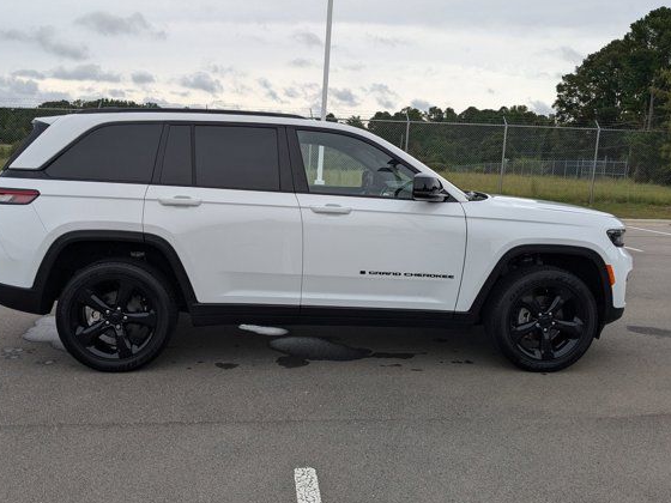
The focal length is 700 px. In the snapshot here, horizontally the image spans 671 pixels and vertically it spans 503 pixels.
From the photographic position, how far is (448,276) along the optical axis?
5107mm

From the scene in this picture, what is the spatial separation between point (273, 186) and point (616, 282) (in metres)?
2.66

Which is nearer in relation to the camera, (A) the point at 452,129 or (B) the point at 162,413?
(B) the point at 162,413

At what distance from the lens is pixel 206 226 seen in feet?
16.1

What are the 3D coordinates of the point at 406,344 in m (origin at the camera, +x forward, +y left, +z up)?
(5.96, -0.61, -0.80)

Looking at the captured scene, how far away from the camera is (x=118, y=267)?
16.0 feet

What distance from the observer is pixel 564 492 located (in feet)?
11.2

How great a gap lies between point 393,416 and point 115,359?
2041 mm

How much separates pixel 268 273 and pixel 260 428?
49.6 inches

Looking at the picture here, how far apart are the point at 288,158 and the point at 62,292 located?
1.86 metres

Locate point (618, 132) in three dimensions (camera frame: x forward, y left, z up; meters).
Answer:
(22.90, -9.27, 3.90)

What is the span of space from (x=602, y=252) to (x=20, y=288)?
422 cm

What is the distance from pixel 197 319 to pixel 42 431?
1397mm

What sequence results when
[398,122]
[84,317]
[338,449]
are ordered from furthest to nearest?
[398,122], [84,317], [338,449]

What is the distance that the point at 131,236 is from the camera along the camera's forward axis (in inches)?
191

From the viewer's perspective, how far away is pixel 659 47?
254ft

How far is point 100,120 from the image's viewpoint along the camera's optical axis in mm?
5015

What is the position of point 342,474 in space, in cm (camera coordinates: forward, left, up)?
(353, -3, -114)

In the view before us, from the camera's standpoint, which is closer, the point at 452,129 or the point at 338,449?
the point at 338,449

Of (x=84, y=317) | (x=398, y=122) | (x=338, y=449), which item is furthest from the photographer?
(x=398, y=122)

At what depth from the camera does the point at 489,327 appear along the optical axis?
17.2 ft

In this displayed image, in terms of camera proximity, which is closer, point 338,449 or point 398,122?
point 338,449

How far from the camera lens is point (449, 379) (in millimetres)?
5081
